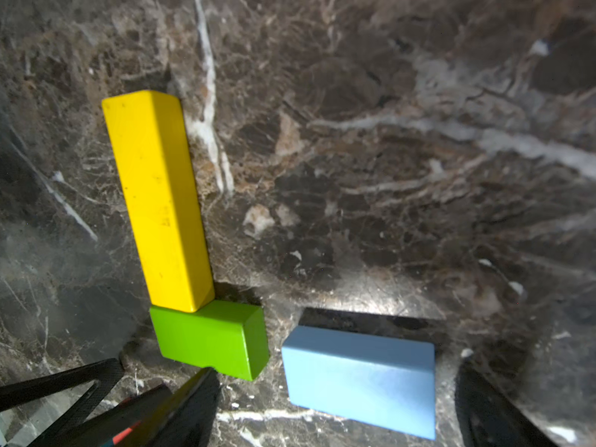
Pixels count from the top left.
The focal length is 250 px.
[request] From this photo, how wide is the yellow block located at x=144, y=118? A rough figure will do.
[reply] Roughly 0.03 m
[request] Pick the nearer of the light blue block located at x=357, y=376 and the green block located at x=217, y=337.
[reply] The light blue block
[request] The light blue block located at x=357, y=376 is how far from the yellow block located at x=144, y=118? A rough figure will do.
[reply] Roughly 0.12 m
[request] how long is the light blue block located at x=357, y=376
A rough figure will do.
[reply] Roughly 0.06 m
